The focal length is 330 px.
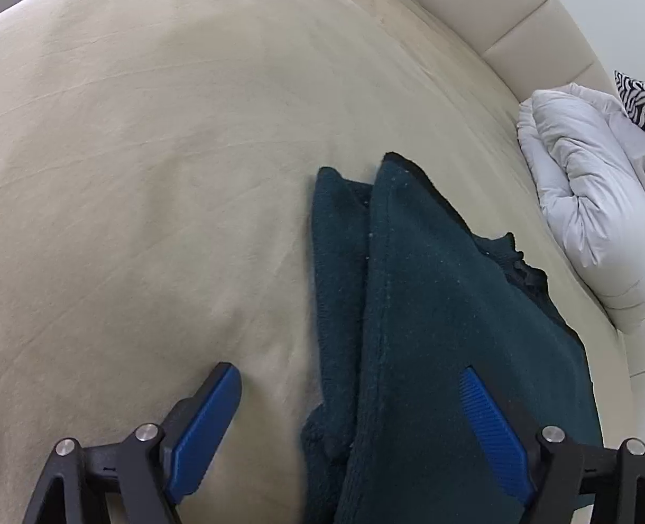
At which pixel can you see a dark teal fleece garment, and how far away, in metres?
(434,335), 0.165 metres

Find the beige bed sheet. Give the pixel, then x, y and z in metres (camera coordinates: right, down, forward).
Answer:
(138,150), at (-0.085, -0.051, 0.125)

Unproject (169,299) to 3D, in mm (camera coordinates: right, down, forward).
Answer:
(-57, 13, 111)

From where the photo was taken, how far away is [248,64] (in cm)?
19.4

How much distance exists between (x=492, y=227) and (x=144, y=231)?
1.071 ft

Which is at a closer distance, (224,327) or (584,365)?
(224,327)

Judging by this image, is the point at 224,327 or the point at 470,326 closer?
the point at 224,327

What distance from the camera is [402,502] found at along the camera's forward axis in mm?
110

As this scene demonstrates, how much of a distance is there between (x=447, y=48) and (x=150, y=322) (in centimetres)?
108.1

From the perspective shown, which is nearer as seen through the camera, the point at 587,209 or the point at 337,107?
the point at 337,107

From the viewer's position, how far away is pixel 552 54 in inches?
41.10

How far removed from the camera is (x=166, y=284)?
0.368 ft

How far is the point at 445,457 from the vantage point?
0.435 ft

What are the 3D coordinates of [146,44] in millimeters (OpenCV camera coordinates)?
(-116, -139, 149)

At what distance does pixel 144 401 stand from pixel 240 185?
104 mm

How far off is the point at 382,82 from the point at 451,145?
114 mm

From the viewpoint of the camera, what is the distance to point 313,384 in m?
0.130

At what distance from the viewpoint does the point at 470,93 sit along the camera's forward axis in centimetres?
62.4

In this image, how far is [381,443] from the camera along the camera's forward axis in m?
0.120

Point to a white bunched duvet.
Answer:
(593, 198)
